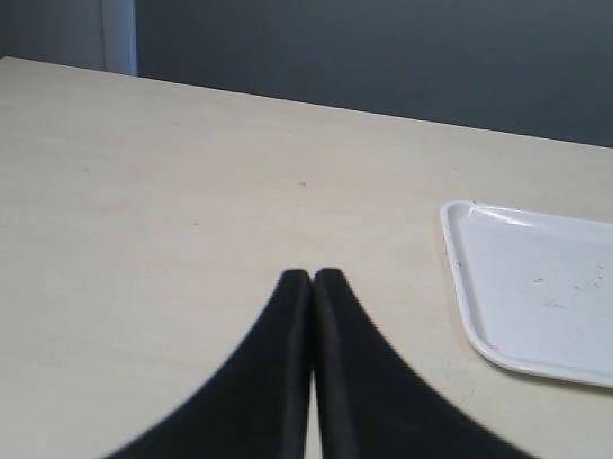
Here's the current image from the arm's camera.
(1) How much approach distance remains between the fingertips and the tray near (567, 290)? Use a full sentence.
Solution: The tray near (567, 290) lies ahead of the gripper tips, along the gripper axis, by 27.8 cm.
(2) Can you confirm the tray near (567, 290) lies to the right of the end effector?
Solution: yes
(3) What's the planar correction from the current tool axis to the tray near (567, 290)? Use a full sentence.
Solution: To line the gripper up with the tray near (567, 290) in its own frame, it should move 20.6 cm to the right and 17.7 cm down.
